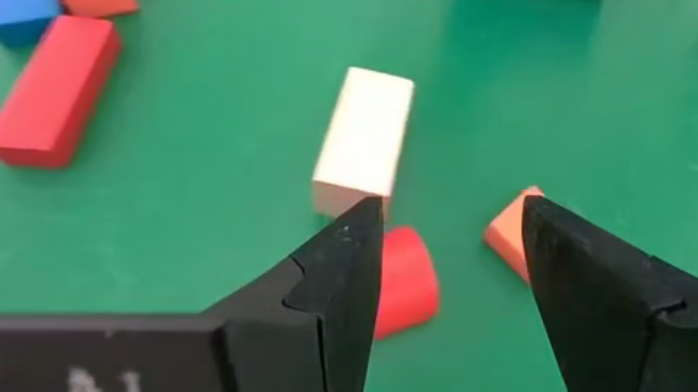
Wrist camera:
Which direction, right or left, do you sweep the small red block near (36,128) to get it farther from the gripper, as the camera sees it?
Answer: Left
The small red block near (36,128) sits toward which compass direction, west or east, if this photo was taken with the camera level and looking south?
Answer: East
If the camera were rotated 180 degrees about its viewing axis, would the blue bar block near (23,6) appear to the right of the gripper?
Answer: Yes
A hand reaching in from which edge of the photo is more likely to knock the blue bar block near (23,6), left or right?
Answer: Left
